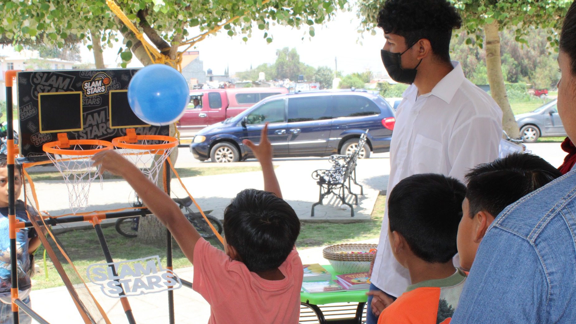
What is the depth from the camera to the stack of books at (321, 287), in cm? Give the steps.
Opposite edges: (302, 288), (342, 287)
Actual size across the view ≈ 20.6 cm
Size in pixels = √((342 − 302)² + (288 − 287)²) = 40 px
Focal length ≈ 540 px
Depth = focal length × actual size ÷ size in pixels = 540 × 20.6 ÷ 40 = 278.1 cm
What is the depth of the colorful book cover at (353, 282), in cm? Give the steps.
Opposite edges: (337, 282), (369, 278)
Actual size across the view ≈ 16.5 cm
Size in pixels = √((369 − 337)² + (282 − 278)²) = 32 px
Depth = focal length × actual size ÷ size in pixels = 540 × 16.5 ÷ 32 = 278.4 cm
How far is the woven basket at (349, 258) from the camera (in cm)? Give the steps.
Opposite edges: (322, 251), (376, 251)
Actual size across the view ≈ 30.3 cm
Size in pixels = 376 − 322 = 54 px
Depth = focal length × actual size ÷ size in pixels = 540 × 30.3 ÷ 54 = 303.0 cm
